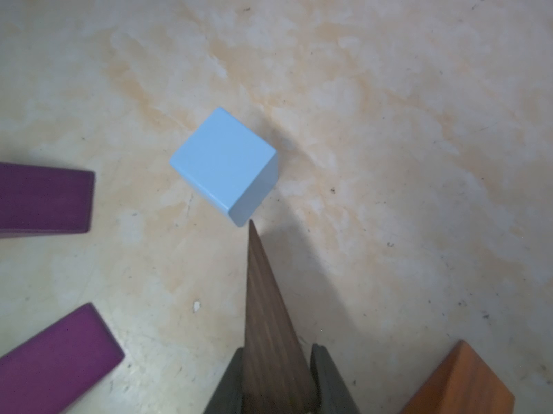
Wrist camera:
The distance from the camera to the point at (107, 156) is 0.124 meters.
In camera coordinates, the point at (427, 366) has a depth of 0.095 meters.
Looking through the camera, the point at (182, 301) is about 0.104 meters away.
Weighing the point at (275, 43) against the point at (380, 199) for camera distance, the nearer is the point at (380, 199).
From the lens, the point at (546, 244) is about 0.108 meters away.
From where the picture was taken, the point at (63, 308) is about 0.105 meters away.
